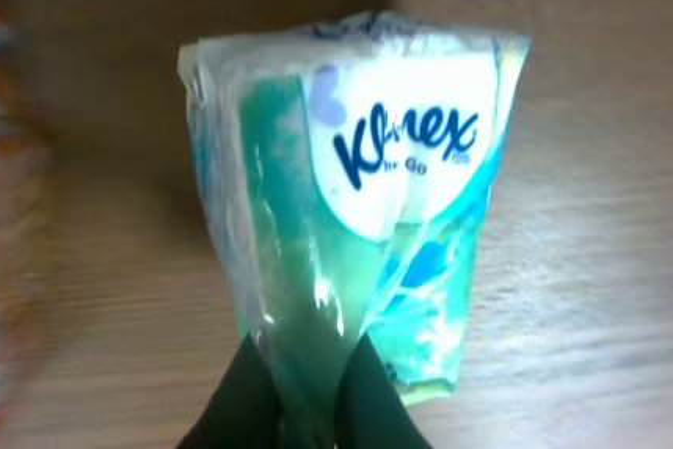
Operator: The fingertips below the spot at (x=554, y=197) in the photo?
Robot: Yes.
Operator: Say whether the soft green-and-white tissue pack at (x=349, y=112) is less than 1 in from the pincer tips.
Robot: No.
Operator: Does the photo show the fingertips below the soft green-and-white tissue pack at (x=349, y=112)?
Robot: Yes.
